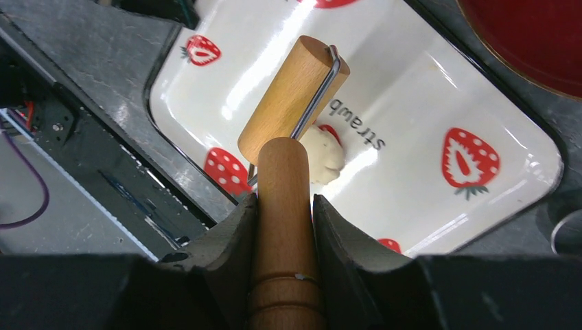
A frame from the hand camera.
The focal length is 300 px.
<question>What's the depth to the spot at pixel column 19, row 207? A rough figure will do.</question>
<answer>around 20 in</answer>
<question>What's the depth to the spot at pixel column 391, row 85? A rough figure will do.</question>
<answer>around 11 in</answer>
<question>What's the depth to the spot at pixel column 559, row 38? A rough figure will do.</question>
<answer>around 9 in</answer>
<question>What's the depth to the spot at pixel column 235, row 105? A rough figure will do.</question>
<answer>around 13 in</answer>
